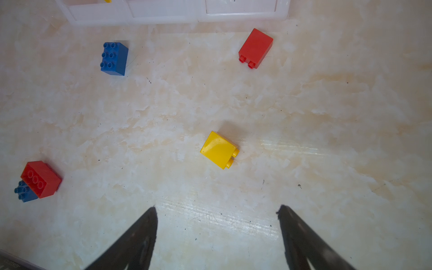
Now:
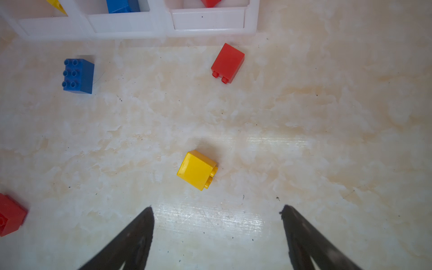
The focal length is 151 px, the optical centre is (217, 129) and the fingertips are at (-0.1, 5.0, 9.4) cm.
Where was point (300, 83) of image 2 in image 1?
[329, 70]
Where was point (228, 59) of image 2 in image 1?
[256, 44]
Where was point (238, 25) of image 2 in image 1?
[269, 9]
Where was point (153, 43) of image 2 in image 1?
[183, 30]
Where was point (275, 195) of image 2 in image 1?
[296, 182]
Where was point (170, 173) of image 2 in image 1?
[192, 153]
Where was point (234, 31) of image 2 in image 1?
[264, 15]
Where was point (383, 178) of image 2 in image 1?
[420, 174]
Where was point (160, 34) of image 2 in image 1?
[192, 18]
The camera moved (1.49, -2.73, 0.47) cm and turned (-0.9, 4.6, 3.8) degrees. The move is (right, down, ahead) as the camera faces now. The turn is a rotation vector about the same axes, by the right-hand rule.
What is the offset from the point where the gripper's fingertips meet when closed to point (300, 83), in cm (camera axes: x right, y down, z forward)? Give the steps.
Same point in image 1: (329, 70)
Lens distortion: small
Without the rotation = (329, 70) rotated by (0.9, -4.6, -3.8) degrees = (308, 64)
Disparity in y = 64 − 83 = -19 px
Pixels from centre = 64 − 129 = -65 px
Depth = (focal length × move down − pixels from centre × move ahead) ÷ disparity = (151 × (-2.73) − (-65) × 0.47) ÷ (-19) = (-412.23 − (-30.55)) ÷ (-19) = -381.68 ÷ (-19) = 20.1 cm
Right of the camera ≈ 10.9 cm
Down from the camera ≈ -5.7 cm
From the fingertips = (right, down, depth) − fingertips = (10.9, -5.7, 20.1) − (-0.1, 5.0, 9.4) = (11.0, -10.7, 10.7) cm
Between the fingers? no
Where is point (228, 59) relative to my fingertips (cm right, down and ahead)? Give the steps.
Same point in image 1: (256, 44)
Lens distortion: small, but non-square pixels can throw off triangulation
Depth ≈ 20.7 cm
Right of the camera ≈ 1.5 cm
Down from the camera ≈ -8.9 cm
From the fingertips = (right, down, depth) − fingertips = (1.5, -8.9, 20.7) − (-0.1, 5.0, 9.4) = (1.6, -13.9, 11.3) cm
Between the fingers? no
